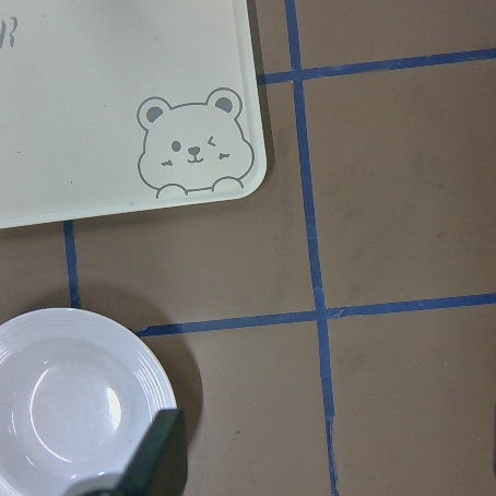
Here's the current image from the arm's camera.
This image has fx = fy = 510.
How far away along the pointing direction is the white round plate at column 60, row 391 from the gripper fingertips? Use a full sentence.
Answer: Along the tool axis, the white round plate at column 60, row 391 sits beyond the tool tip by 33.3cm.
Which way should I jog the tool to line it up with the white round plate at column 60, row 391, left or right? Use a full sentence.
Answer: With respect to the fingers, the white round plate at column 60, row 391 is located on the left.
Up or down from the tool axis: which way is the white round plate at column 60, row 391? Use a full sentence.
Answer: To aim directly at the white round plate at column 60, row 391, the end effector must shift, in its own frame, down.
